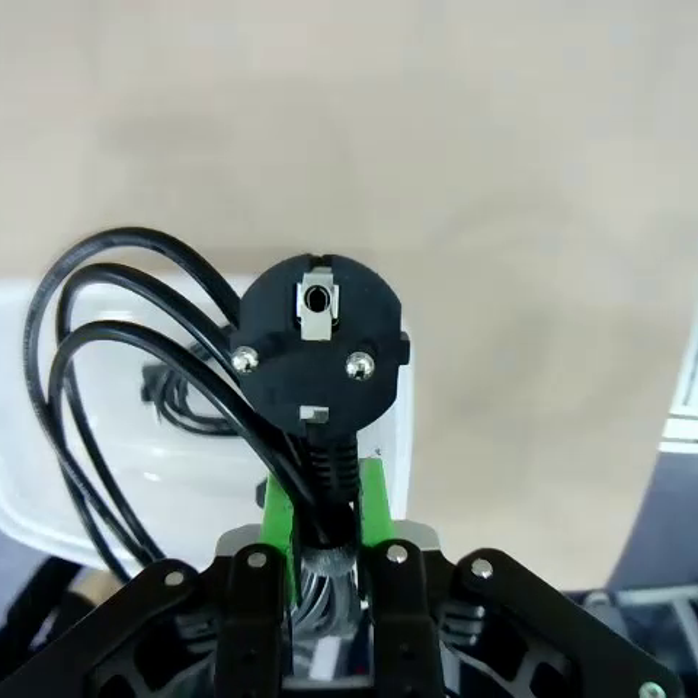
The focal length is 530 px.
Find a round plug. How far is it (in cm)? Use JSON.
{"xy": [320, 341], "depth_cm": 10.6}
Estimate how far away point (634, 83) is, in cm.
28.0
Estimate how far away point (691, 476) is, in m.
1.31
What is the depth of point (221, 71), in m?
0.33
